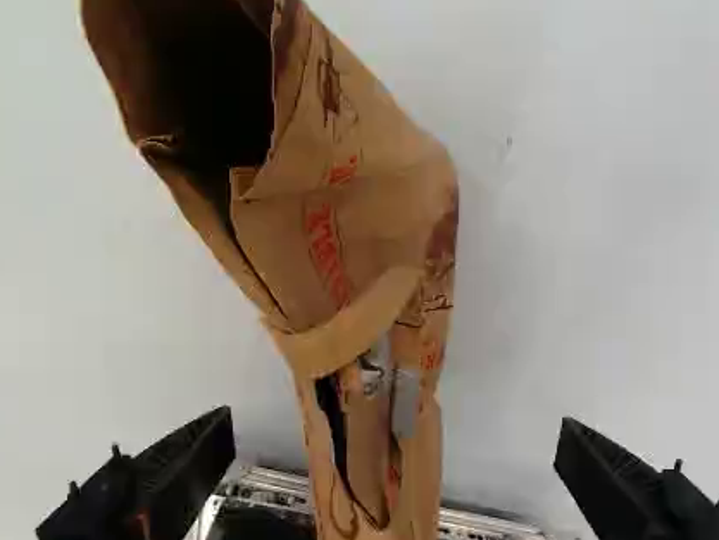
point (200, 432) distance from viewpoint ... 15.3 centimetres
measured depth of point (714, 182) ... 42.2 centimetres
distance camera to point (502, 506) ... 58.1 centimetres
